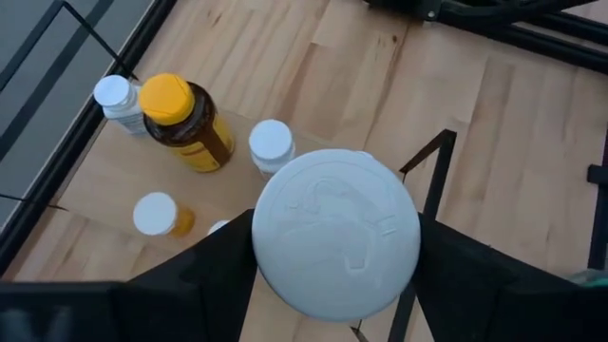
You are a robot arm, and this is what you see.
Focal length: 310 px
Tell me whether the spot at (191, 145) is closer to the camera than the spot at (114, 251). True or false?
True

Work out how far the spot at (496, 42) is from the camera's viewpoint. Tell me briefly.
The distance from the camera to the spot at (496, 42) is 19.9 in.

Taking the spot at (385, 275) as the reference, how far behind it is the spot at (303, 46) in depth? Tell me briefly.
With the spot at (385, 275) set to zero depth, the spot at (303, 46) sits at 16.5 in.

